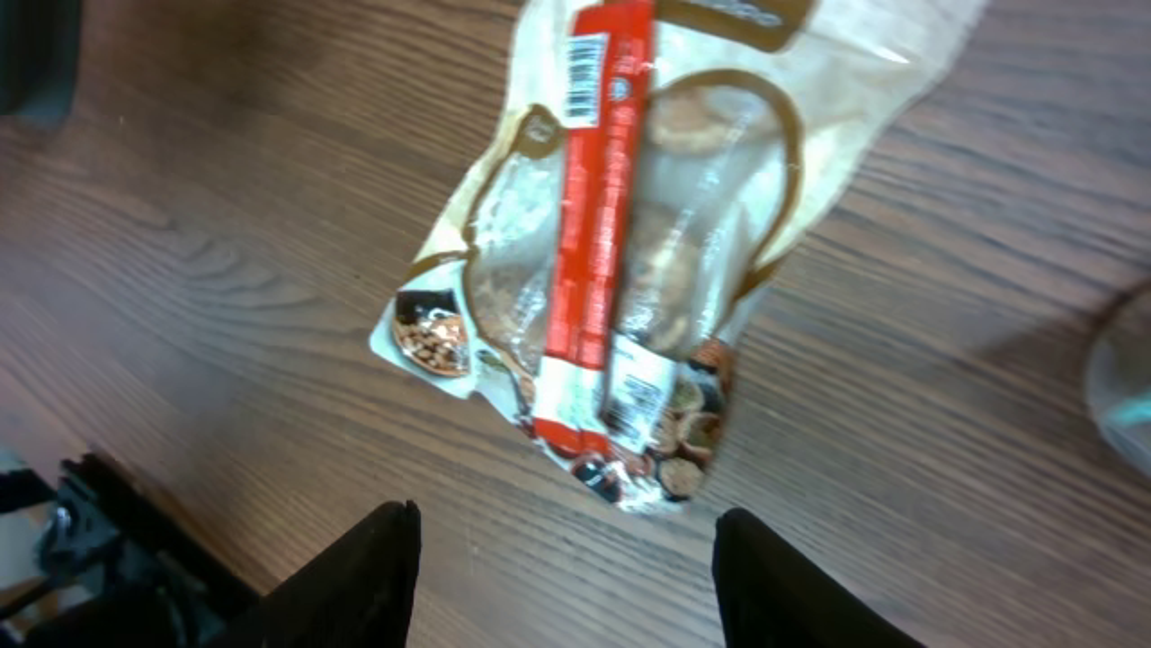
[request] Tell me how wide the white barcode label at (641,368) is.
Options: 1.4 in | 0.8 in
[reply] 0.8 in
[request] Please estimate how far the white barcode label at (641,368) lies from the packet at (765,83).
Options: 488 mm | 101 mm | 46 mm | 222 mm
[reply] 101 mm
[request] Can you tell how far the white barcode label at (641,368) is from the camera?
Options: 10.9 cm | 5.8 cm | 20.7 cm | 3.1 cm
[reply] 20.7 cm
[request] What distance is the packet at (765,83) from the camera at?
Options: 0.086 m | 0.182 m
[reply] 0.182 m
